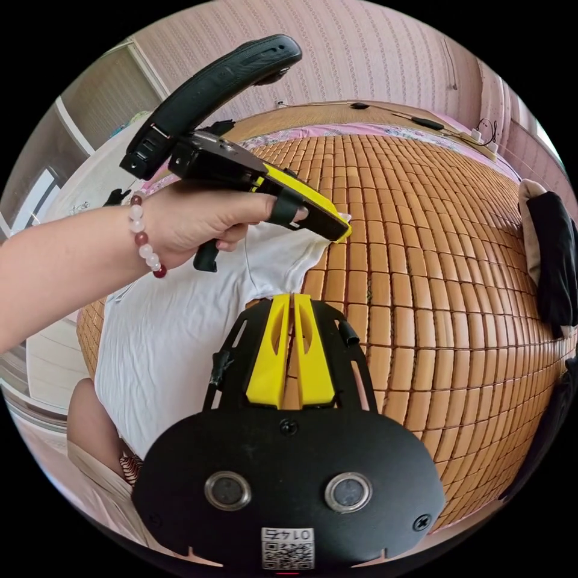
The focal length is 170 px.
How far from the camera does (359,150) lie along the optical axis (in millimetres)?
311

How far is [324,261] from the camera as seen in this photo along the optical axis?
21.1cm

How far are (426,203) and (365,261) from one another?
0.18 m

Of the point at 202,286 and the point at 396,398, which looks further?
the point at 202,286

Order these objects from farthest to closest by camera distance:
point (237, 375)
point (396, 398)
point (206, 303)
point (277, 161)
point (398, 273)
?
point (277, 161) → point (206, 303) → point (398, 273) → point (396, 398) → point (237, 375)

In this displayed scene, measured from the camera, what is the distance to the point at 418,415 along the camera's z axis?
0.361 ft

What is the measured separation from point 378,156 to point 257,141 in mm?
502

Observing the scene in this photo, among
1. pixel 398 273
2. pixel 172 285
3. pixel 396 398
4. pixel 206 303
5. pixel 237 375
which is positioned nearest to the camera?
pixel 237 375

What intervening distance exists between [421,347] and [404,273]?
0.288 ft

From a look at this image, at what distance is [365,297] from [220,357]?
15.9 cm

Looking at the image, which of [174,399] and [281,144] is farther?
[281,144]

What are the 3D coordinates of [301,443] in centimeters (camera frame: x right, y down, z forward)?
(0.5, 4.5, 3.9)

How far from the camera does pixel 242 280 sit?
0.22 m

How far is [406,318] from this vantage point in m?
0.15

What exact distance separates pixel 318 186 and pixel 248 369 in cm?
32.4

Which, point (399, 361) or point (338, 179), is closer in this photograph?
point (399, 361)

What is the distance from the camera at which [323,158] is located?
324mm

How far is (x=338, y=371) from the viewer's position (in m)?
0.07

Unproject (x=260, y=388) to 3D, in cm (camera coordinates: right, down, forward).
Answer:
(-1.0, 3.8, 6.1)

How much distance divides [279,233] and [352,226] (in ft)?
0.36

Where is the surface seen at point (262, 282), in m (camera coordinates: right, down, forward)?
(-0.031, -0.014, 0.216)

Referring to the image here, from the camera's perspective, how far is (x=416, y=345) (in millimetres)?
140

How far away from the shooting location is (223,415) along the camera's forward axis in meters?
0.05
